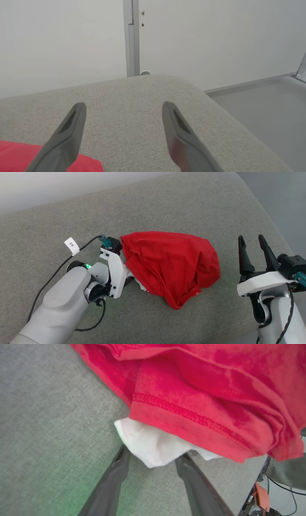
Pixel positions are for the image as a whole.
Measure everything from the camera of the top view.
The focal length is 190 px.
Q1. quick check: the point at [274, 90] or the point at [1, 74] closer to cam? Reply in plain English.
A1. I'd say the point at [1, 74].

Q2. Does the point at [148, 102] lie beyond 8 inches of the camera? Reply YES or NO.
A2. YES.

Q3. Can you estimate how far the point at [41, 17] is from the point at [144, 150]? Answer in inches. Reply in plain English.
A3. About 17.6 inches, straight-line.

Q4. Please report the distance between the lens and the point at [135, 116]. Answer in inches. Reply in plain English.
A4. 13.9 inches, roughly.

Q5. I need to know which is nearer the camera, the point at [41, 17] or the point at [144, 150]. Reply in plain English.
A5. I'd say the point at [144, 150].

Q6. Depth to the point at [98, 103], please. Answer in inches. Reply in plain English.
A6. About 14.8 inches.

